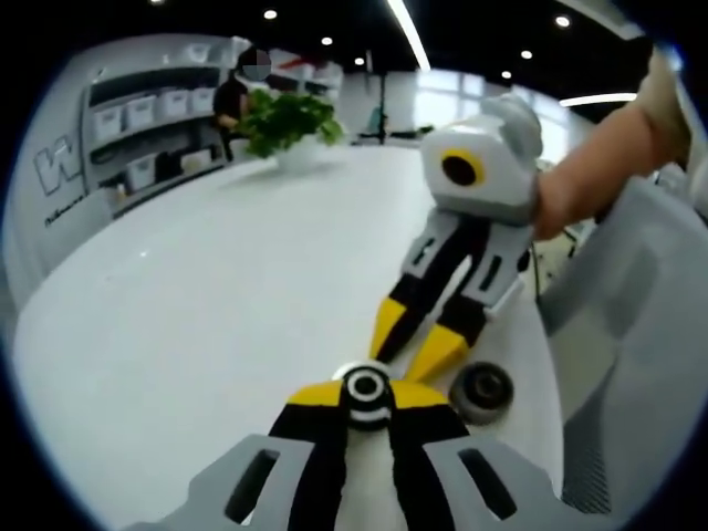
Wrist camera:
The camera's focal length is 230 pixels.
closer to camera: the small metal wheel at x=364, y=384 or the spot at x=305, y=174? The small metal wheel at x=364, y=384
The spot at x=334, y=159 vs the spot at x=250, y=188: how much deeper into the scene is the first? Round it. Spell it out. Thirty-six centimetres
Camera-to-spot at x=350, y=297 range? Round it. Spell it out. Twenty-two centimetres
Please determine how far apart the small metal wheel at x=364, y=384 and the spot at x=305, y=174 are. Round it. Spell it out. Sixty-nine centimetres
What margin of depth does the spot at x=258, y=101 have over the spot at x=355, y=396? Round it. Spell it out. Forty-four centimetres
Quick one: depth of the spot at x=439, y=93? Round it. Spell it out. Three hundred forty-nine centimetres
How long would a straight line from the spot at x=258, y=101 to the spot at x=350, y=297 be? Round it. Spell it out. Seventy-three centimetres
